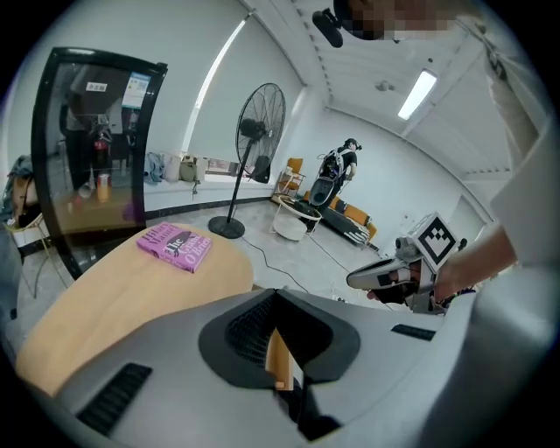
Depth of the surface at (x=262, y=208) from the viewer? Measure in m. Digits only. Answer: 2.31
I'm wondering how far the surface at (x=262, y=208) is from the surface at (x=274, y=107). Measure in m. Digits only. Answer: 1.60
Which has the lower depth value, the surface at (x=274, y=107) or the surface at (x=305, y=229)? Answer: surface at (x=274, y=107)
In this picture, how far from the camera is the surface at (x=363, y=119)? Measure in m. Digits only. Answer: 2.30
Depth of the surface at (x=342, y=209) from the viewer? Measure in m. Digits only. Answer: 2.94
Tell me how much more distant the surface at (x=313, y=119) is than the surface at (x=202, y=202). Measure in m. Digits only. Answer: 0.97
Next, the distance between the surface at (x=363, y=119) and the surface at (x=202, y=202). Measure in m. Digits only. Answer: 3.78
